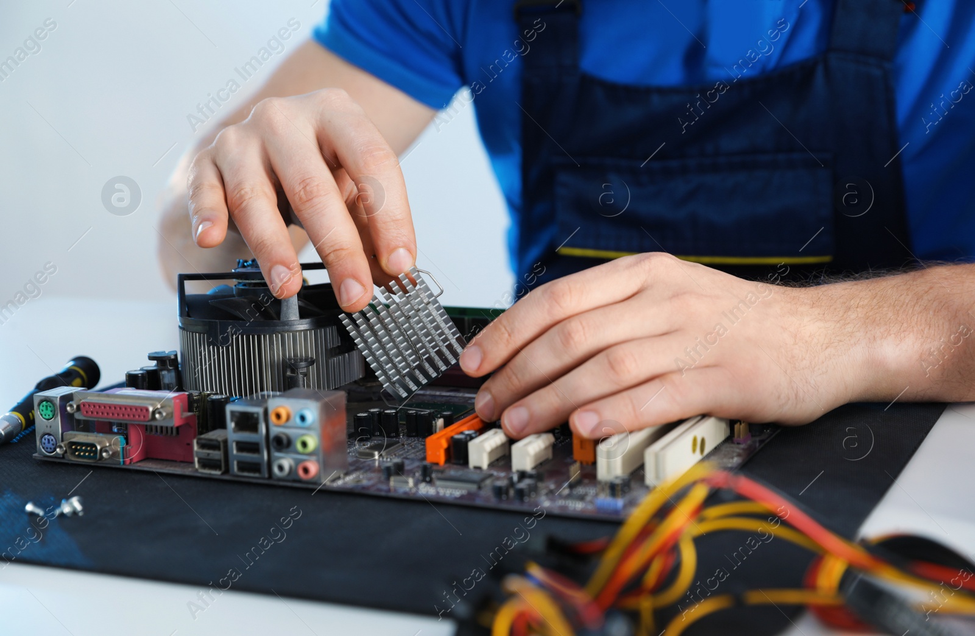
In the real scene, the red port connector @ (116,410) and the overall chest pocket @ (699,207) are separated by 42.7 cm, point to point.
The straight-line distance between the spot at (950,177) and the spot at (611,88) is 23.3 cm.
In this image, the depth of the red port connector @ (116,410) is roughly 57.1 cm.
The distance of the spot at (803,319) from the spot at (761,325) is about 3.3 cm.
The distance from the camera to the spot at (950,177) is 80.7 cm.
The overall chest pocket @ (699,207) is at a depth of 83.0 cm.
